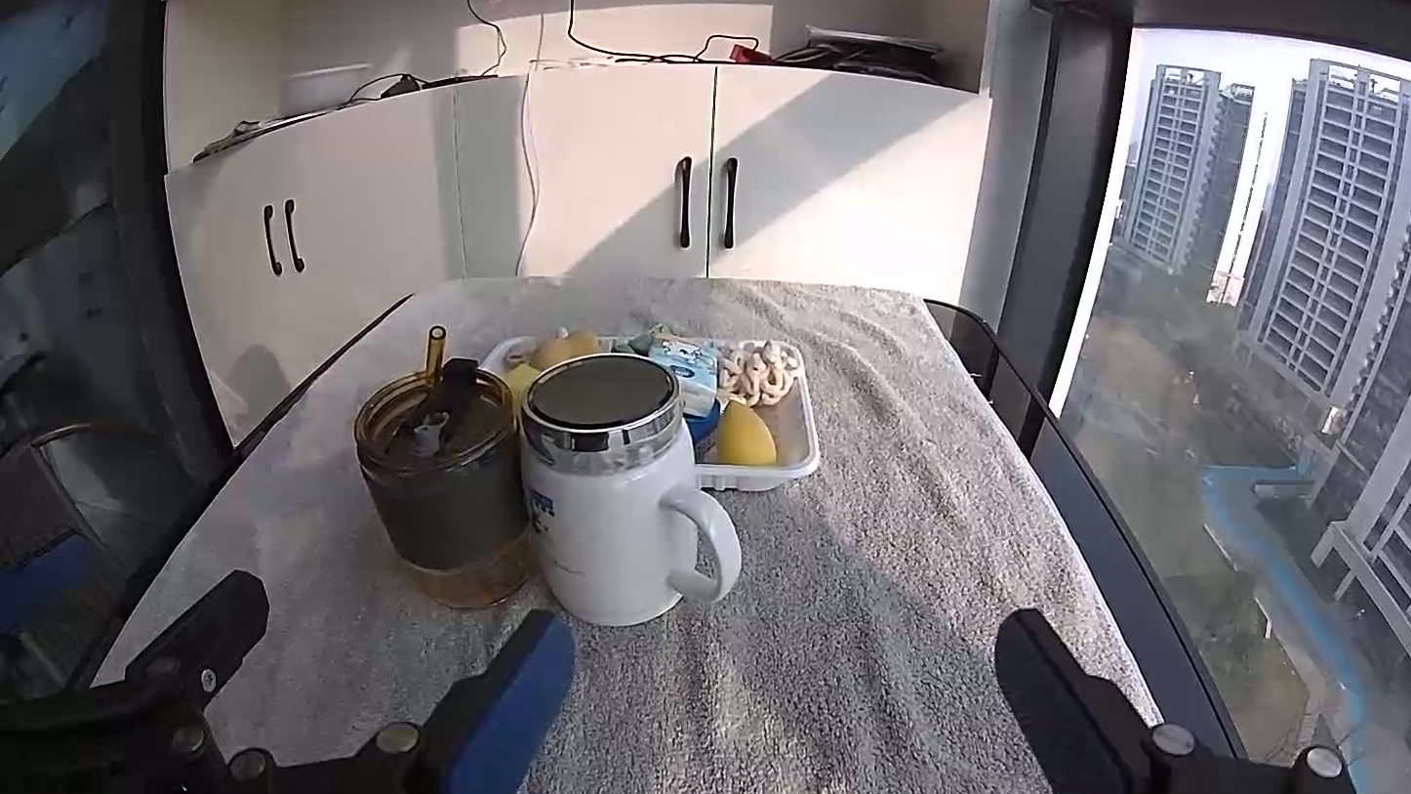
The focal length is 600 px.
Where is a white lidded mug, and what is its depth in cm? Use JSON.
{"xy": [611, 500], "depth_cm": 25.8}
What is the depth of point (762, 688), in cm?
28.1
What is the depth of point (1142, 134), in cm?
64.4
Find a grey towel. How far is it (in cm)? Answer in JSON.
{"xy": [830, 754], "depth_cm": 25.1}
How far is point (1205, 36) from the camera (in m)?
0.458
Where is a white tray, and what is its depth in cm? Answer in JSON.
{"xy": [796, 461], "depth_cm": 40.4}
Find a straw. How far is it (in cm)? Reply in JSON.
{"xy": [436, 350], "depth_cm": 23.6}
